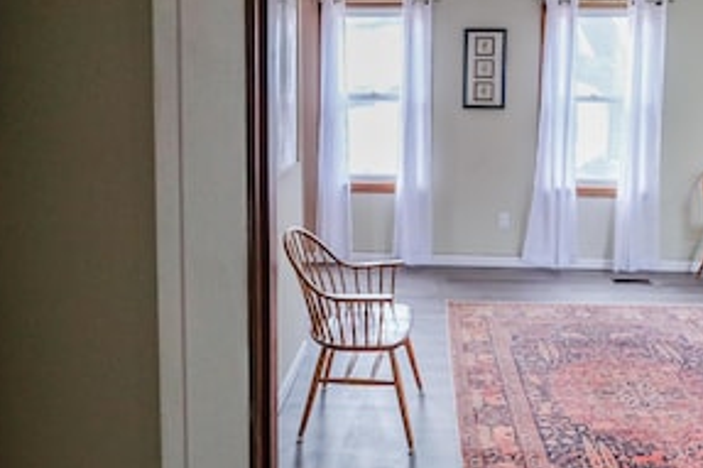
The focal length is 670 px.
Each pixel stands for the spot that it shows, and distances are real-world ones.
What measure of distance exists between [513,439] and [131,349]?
217 centimetres

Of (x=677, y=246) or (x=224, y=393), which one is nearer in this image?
(x=224, y=393)

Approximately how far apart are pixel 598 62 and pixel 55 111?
4755 mm

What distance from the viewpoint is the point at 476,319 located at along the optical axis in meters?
4.25

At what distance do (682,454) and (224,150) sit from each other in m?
2.52

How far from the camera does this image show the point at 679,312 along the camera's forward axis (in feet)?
14.3

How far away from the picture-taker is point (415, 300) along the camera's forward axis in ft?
15.2

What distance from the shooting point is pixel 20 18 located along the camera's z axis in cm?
100

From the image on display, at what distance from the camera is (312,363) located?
3.63 m

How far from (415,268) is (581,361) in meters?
1.90

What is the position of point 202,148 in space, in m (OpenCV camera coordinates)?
(-0.21, -0.13, 0.97)

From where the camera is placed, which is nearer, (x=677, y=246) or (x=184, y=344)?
(x=184, y=344)

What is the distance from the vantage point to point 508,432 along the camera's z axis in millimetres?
2932

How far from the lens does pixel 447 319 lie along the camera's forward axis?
14.0 feet

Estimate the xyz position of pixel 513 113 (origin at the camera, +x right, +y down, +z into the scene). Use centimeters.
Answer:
(126, -94, 507)

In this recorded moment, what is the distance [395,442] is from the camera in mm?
2887

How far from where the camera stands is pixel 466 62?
502 centimetres

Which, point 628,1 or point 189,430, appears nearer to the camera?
point 189,430

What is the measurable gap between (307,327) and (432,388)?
77 cm

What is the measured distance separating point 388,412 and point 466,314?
1355mm

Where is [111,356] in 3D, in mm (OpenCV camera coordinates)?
(-368, 182, 1082)
